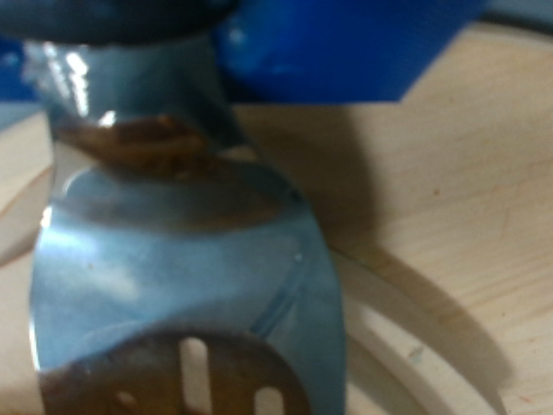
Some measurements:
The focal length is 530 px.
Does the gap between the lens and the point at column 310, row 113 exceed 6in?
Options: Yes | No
No
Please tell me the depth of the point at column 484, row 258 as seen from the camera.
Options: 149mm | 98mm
98mm
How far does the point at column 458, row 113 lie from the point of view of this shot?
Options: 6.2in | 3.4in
3.4in
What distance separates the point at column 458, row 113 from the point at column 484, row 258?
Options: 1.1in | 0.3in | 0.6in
1.1in
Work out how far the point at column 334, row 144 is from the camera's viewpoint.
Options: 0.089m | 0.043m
0.089m
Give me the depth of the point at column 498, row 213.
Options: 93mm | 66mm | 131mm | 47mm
93mm
